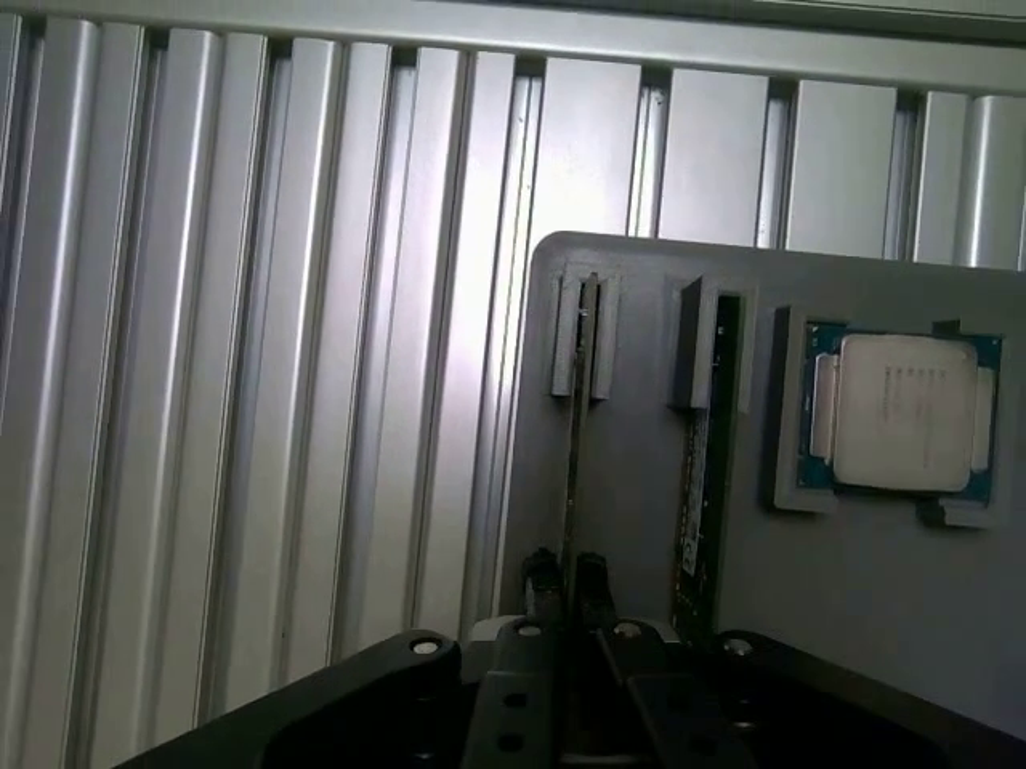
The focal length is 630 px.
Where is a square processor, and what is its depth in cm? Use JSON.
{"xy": [895, 404], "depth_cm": 16.9}
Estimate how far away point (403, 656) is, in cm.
9.6
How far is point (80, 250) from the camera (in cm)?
19.9
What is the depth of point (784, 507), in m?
0.17
